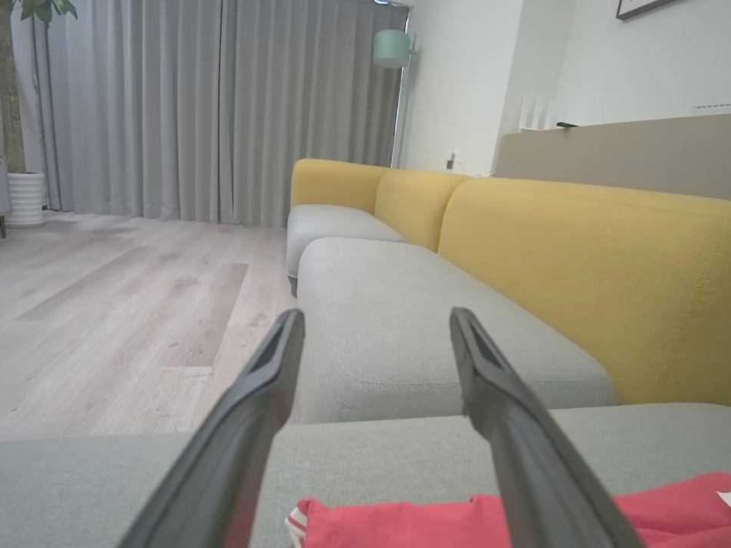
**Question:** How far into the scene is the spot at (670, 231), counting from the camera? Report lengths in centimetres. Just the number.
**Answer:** 66.8

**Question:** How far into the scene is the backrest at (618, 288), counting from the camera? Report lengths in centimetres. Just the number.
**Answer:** 74.2

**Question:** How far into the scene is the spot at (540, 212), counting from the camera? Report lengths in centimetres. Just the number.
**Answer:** 102.6

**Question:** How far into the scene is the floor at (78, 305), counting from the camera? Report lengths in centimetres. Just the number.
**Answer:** 144.9

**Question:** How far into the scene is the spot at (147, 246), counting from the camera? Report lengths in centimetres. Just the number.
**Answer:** 242.3

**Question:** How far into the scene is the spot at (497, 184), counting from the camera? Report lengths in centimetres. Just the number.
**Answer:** 132.3

